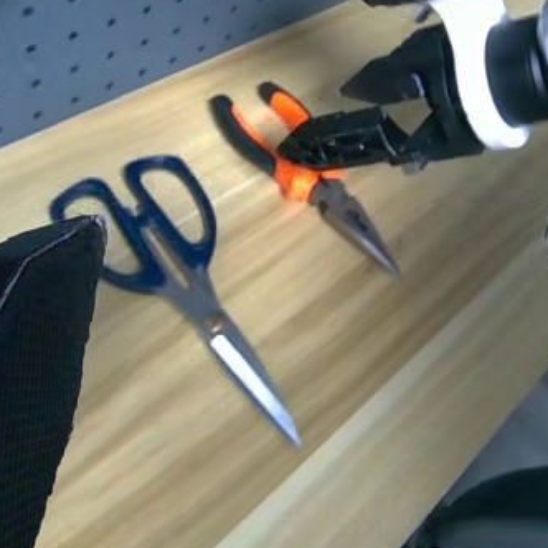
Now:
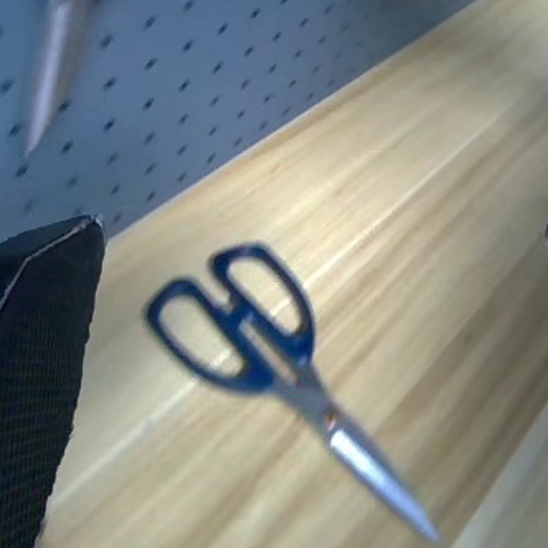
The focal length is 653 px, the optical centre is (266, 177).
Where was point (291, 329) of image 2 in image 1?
[194, 238]
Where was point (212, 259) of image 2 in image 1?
[127, 166]
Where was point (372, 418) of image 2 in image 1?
[258, 328]
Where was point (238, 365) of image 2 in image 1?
[133, 265]
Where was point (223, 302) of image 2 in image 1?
[131, 207]
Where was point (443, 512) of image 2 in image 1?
[311, 421]
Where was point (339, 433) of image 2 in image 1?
[221, 337]
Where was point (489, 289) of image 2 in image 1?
[399, 225]
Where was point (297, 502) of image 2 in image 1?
[171, 394]
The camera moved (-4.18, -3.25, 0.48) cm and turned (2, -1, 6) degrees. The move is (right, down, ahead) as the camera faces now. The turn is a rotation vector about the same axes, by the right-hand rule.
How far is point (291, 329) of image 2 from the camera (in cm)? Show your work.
Same point in image 1: (194, 238)
Lens distortion: small
With the camera's turn undone = (194, 238) rotated by (-2, 1, -6) degrees = (213, 268)
Parallax in x = 213 − 291 = -78 px
Pixels from centre = 213 − 266 = -53 px
Depth = (focal length × move right − pixels from centre × move ahead) / parallax = (653 × (-4.18) − (-53) × 0.48) / (-78) = (-2729.54 − (-25.44)) / (-78) = -2704.1 / (-78) = 34.7 cm
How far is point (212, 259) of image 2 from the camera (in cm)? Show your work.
Same point in image 1: (127, 166)
Lens distortion: small
With the camera's turn undone = (127, 166) rotated by (-2, 1, -6) degrees = (140, 203)
Parallax in x = 140 − 212 = -72 px
Pixels from centre = 140 − 266 = -126 px
Depth = (focal length × move right − pixels from centre × move ahead) / parallax = (653 × (-4.18) − (-126) × 0.48) / (-72) = (-2729.54 − (-60.48)) / (-72) = -2669.06 / (-72) = 37.1 cm
